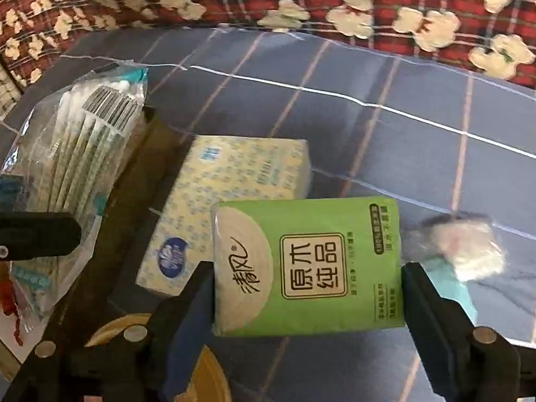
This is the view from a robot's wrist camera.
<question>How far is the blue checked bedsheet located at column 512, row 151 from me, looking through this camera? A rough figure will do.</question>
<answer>28cm</answer>
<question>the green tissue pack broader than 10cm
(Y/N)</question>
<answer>N</answer>
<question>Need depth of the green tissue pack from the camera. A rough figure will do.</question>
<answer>11cm</answer>
